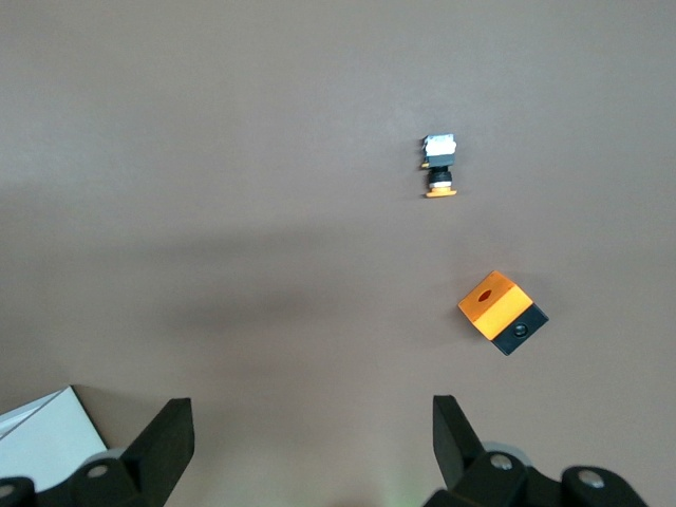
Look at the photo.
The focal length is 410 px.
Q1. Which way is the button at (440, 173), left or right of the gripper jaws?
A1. Right.

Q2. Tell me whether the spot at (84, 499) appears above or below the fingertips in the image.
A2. The spot at (84, 499) appears below the fingertips in the image.

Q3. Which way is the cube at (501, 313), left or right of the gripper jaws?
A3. Right.

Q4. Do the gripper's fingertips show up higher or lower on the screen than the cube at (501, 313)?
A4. In the photo, the gripper's fingertips appear lower than the cube at (501, 313).

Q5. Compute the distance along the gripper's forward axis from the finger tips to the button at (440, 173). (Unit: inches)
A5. The button at (440, 173) is 14.4 inches ahead.

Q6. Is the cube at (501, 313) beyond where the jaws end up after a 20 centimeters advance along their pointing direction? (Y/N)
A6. Y

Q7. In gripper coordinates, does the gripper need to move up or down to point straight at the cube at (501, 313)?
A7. The gripper should go down.

